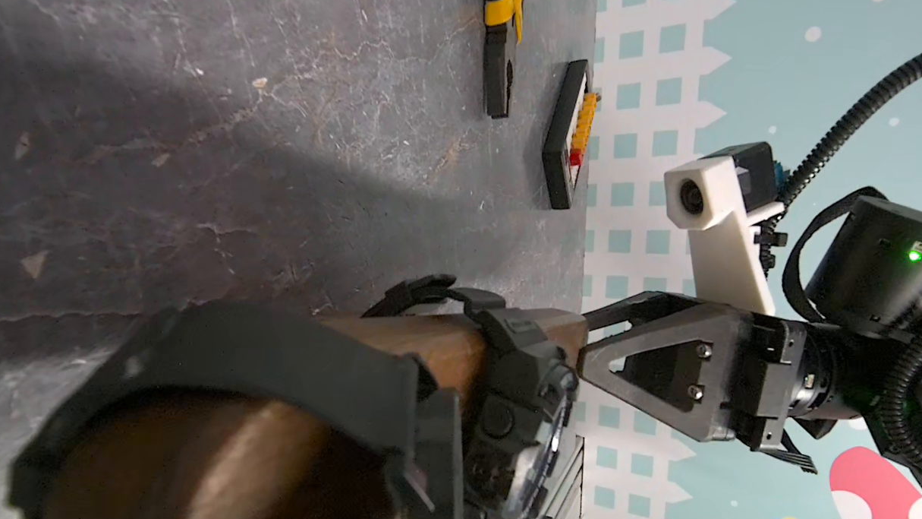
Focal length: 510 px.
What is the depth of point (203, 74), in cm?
15.1
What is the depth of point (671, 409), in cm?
27.3
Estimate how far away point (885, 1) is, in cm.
56.2
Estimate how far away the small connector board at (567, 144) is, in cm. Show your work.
Real size ≈ 15.5 cm
Endpoints: (556, 208), (582, 59)
Apparent size = √((582 − 556)² + (208 − 59)²) = 151 px
Distance from the camera = focal length × real size / apparent size = 510 × 15.5 / 151 = 52.4 cm
